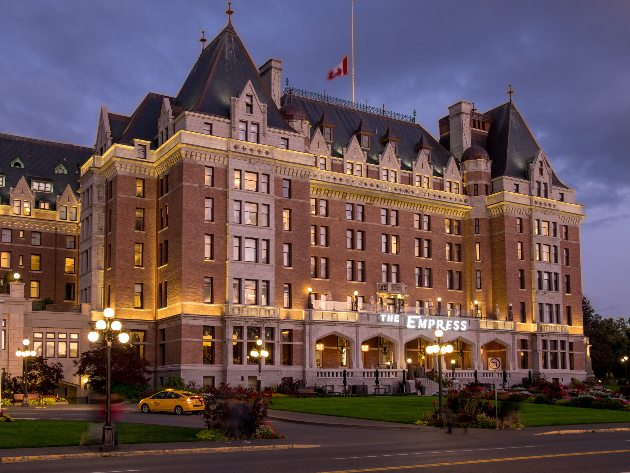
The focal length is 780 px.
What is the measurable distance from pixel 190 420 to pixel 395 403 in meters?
15.1

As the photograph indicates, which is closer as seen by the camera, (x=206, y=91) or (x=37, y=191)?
(x=206, y=91)

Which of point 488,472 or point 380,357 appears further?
point 380,357

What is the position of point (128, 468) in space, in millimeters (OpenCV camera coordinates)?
(-4732, 5889, 19724)

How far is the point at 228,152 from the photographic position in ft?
210

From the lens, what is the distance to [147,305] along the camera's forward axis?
2573 inches

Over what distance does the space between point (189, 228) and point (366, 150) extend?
80.4 feet

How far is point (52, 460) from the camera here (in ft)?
73.2

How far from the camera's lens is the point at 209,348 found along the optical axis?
61.8m

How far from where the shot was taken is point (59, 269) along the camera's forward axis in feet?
254

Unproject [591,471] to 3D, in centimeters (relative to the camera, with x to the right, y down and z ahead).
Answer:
(665, 565, 1873)

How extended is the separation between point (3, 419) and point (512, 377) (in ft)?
182

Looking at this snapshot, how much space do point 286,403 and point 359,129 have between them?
1496 inches

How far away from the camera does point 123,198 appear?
2597 inches

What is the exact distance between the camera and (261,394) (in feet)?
131

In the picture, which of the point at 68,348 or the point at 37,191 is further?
the point at 37,191

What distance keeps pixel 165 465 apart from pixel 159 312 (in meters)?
44.9

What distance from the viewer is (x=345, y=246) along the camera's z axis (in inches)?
2931

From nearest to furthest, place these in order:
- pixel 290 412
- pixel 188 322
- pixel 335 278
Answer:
pixel 290 412 → pixel 188 322 → pixel 335 278

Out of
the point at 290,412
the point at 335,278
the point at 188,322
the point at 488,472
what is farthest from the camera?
the point at 335,278

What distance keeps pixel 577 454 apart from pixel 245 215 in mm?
44380

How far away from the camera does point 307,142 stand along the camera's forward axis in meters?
71.7

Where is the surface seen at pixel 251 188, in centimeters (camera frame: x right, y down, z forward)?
(-536, -404, 6516)
